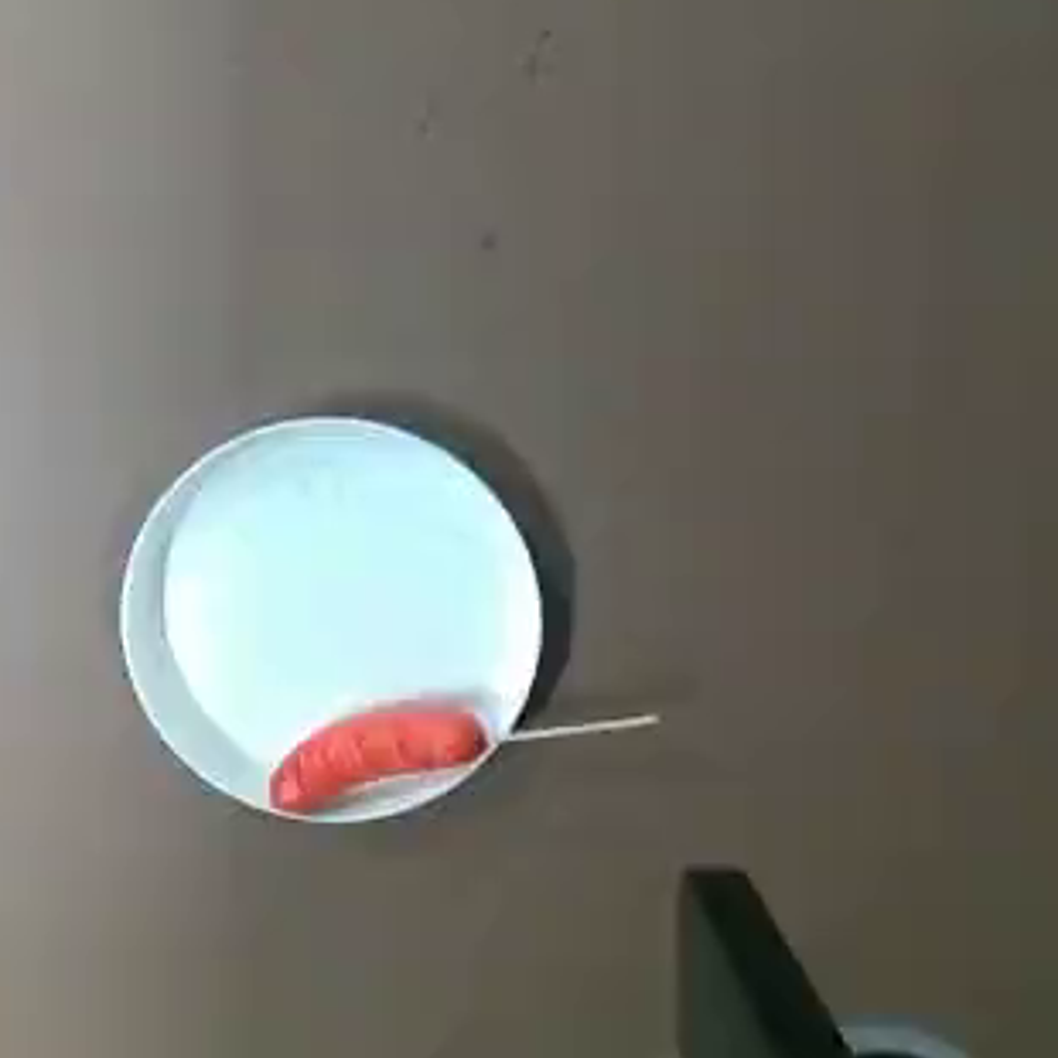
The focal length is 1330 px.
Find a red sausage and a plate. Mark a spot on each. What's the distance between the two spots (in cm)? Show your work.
Red sausage: at (401, 738), depth ≈ 57.3 cm
Plate: at (332, 568), depth ≈ 58.7 cm
Offset in the image plane ≈ 7.9 cm
Depth offset = 58.7 - 57.3 = 1.4 cm
Total distance = √(offset in the image plane² + depth offset²) = √(7.9² + 1.4²) = 8.0 cm
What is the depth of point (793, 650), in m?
0.589
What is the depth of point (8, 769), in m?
0.612
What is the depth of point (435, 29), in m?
0.555
